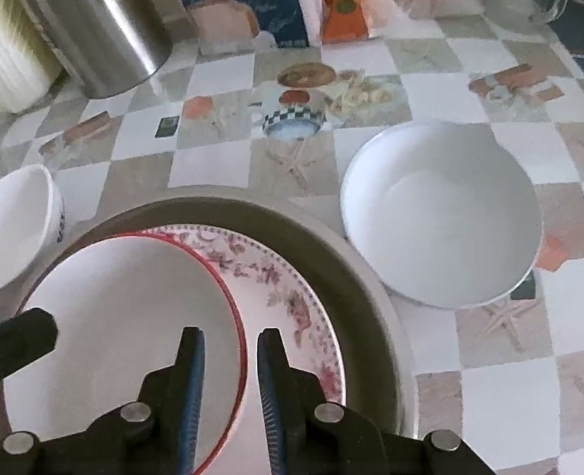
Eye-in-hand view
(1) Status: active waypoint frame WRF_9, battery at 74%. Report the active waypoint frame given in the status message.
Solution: WRF_9
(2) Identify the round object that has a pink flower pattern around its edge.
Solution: It is a plate with a pink floral border.
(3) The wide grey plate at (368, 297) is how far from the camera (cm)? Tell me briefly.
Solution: Somewhere near 16.7 centimeters.
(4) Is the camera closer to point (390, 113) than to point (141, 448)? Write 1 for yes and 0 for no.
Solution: 0
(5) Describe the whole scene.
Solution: Dark gripper fingers reach in from the bottom of the view over a red-rimmed white dish, which sits on a floral dish inside a large grey round one. A plain white bowl or cup stands to the right, and another white item is partly visible at the left. A shiny metal cylinder and other partly cut-off items are along the top edge.
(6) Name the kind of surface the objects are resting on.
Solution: A checked, patterned tablecloth
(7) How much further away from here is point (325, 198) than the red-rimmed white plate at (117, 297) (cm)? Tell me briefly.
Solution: by 11.1 centimeters
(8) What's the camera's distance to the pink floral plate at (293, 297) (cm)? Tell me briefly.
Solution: 18.3 centimeters from the camera.
